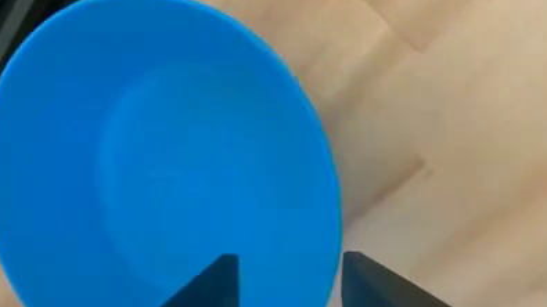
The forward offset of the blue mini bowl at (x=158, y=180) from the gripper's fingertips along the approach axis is 2.3 in.
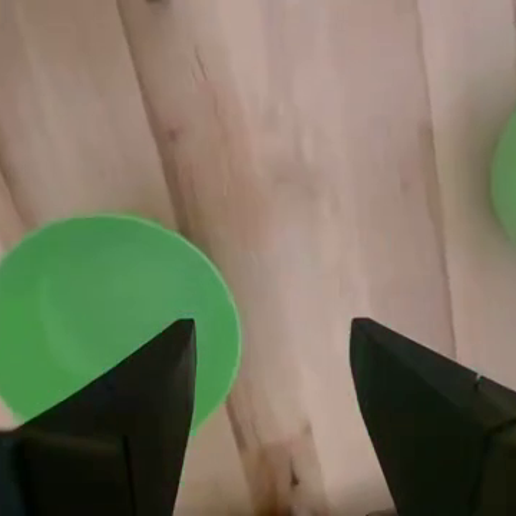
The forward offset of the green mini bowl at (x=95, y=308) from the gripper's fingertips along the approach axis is 5.1 in.
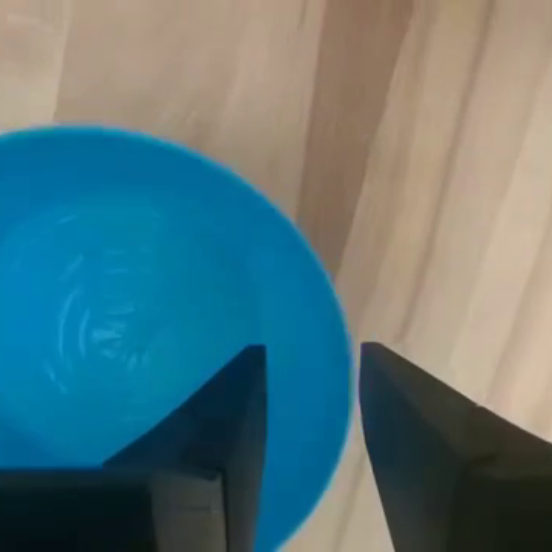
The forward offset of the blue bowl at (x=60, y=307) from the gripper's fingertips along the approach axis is 1.5 in.
